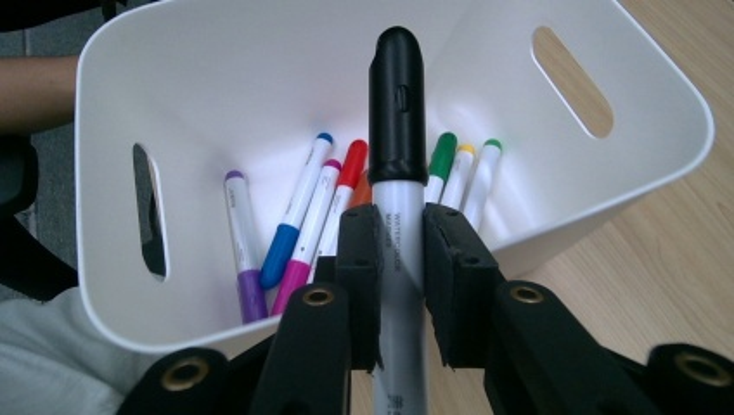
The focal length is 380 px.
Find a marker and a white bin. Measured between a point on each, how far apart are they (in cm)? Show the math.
Marker: pixel (286, 232), depth ≈ 27.3 cm
White bin: pixel (220, 78), depth ≈ 24.2 cm
Difference in the image plane ≈ 10.8 cm
Depth difference = 27.3 - 24.2 = 3.1 cm
Straight-line distance = √(difference in the image plane² + depth difference²) = √(10.8² + 3.1²) = 11.2 cm
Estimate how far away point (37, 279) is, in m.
0.40
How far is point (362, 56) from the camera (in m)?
0.27
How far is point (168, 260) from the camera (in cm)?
19.6
